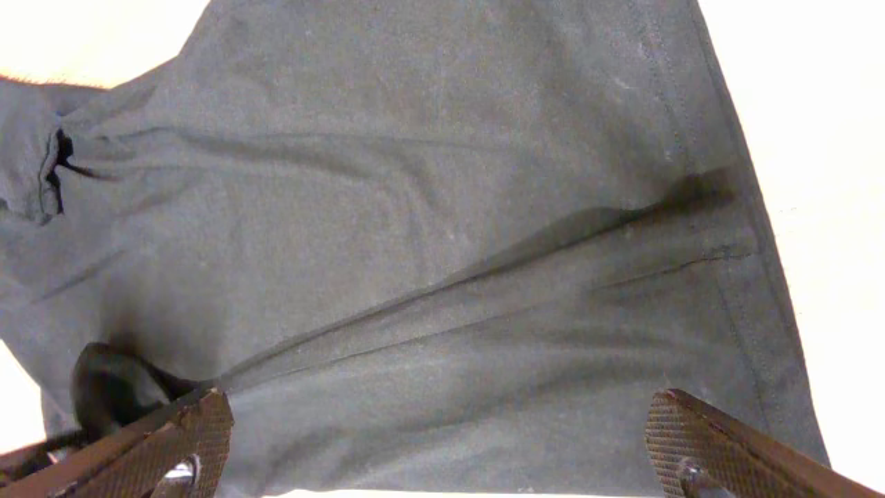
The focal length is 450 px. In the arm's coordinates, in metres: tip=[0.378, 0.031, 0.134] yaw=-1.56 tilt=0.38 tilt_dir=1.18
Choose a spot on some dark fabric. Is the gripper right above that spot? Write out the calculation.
Dark fabric: pixel (410, 222)
Where the gripper would land: (540, 242)
Gap right in the image ~ -0.071 m
Gap up in the image ~ 0.005 m
Image right, in the arm's axes = (cos(yaw), sin(yaw)) = (cos(-1.56), sin(-1.56)) = (0.011, -1.000)
Image up, in the arm's axes = (-sin(yaw), cos(yaw)) = (1.000, 0.011)
Move = gap right * image right + gap up * image up = -0.071 * (0.011, -1.000) + 0.005 * (1.000, 0.011) = (0.004, 0.071) m
Goal = tip + move = (0.378, 0.031) + (0.004, 0.071) = (0.382, 0.102) m
Length of the move = sqrt(0.004**2 + 0.071**2) = 0.071 m
Lined up (within 0.02 m)? 0.071 >= 0.02, so no
